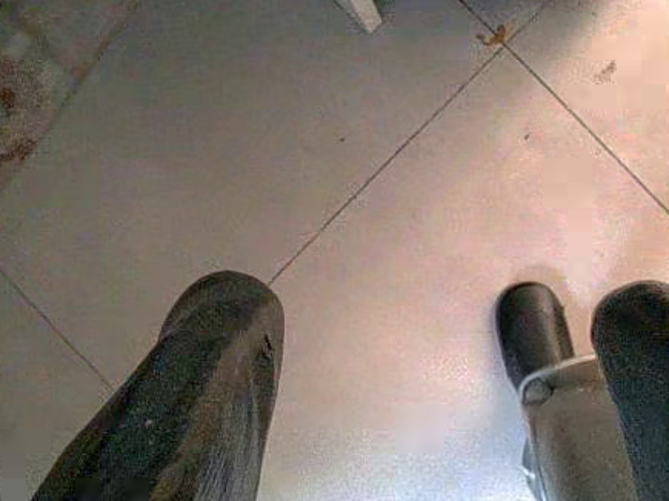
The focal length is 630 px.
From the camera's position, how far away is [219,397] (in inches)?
2.89

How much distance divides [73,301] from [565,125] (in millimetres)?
565

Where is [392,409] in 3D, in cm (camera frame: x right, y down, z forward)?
(6.1, 16.6, 64.7)

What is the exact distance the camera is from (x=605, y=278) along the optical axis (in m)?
0.595

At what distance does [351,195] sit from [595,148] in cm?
24.8

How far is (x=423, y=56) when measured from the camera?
0.631 meters

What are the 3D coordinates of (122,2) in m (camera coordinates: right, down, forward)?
(-0.225, -0.265, 0.710)

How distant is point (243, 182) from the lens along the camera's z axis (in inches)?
26.73

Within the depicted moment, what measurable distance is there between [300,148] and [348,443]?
1.030ft

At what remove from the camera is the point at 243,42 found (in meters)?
0.675

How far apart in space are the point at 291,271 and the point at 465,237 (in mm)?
185

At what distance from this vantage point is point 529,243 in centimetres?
61.1

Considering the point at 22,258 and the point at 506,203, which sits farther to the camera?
the point at 22,258

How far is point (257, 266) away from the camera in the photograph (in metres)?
0.677

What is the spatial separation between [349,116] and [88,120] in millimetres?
295

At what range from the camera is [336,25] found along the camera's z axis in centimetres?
65.0

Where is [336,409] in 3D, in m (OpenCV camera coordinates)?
(0.002, 0.169, 0.661)

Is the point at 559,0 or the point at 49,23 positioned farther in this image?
the point at 49,23

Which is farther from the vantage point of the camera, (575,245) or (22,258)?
(22,258)

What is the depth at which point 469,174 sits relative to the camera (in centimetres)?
62.3

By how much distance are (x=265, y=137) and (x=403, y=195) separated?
0.158 metres
